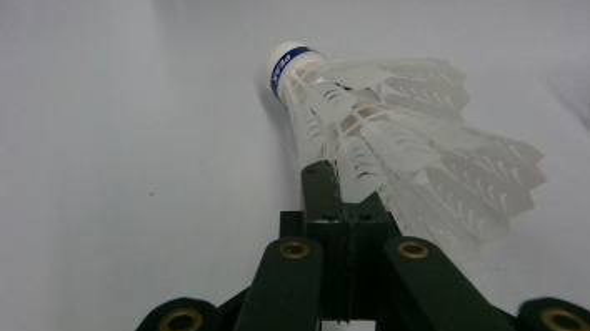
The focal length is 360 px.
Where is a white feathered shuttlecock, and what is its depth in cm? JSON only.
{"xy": [454, 175], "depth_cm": 11.2}
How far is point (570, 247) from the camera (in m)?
0.135
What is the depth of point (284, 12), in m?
0.197
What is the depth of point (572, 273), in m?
0.130
